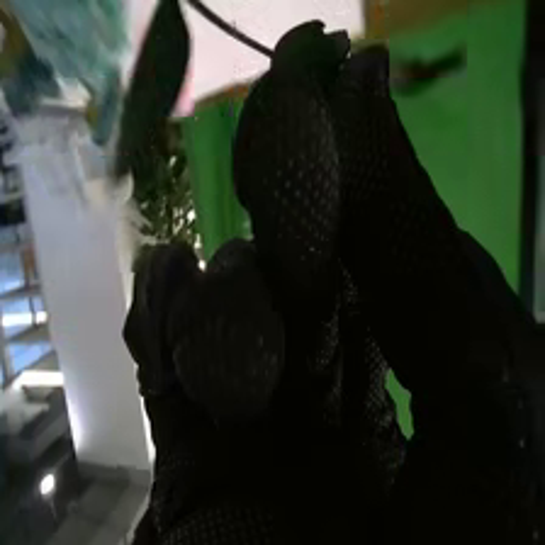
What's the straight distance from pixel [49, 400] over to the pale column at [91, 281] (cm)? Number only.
221.6
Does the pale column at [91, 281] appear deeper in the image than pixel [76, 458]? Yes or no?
no
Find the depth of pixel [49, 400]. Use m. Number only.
4.184
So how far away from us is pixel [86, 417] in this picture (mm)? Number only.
3211
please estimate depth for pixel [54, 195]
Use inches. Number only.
112.3
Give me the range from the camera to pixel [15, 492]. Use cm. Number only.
335.5
